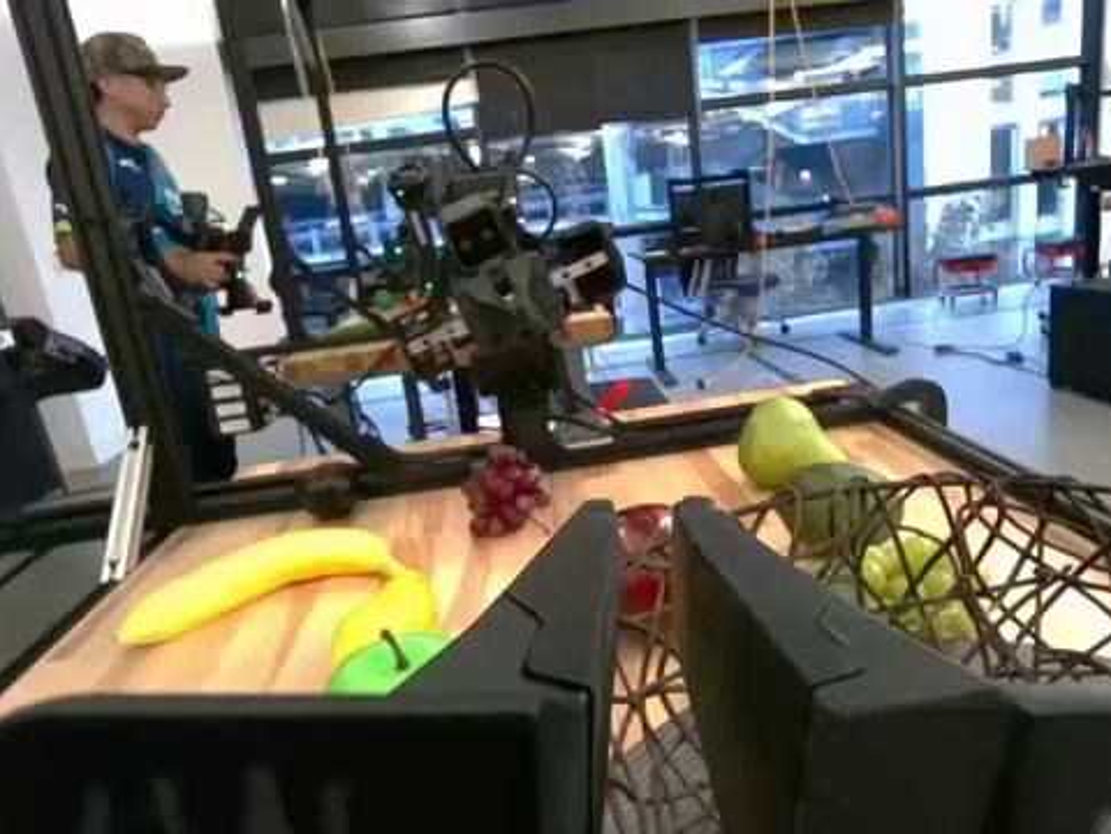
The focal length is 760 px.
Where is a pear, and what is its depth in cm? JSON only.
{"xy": [788, 443], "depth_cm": 61.1}
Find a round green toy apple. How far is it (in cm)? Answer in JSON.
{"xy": [376, 672], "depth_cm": 36.5}
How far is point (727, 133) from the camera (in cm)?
431.4
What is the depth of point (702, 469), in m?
0.715
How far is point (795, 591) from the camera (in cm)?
7.6
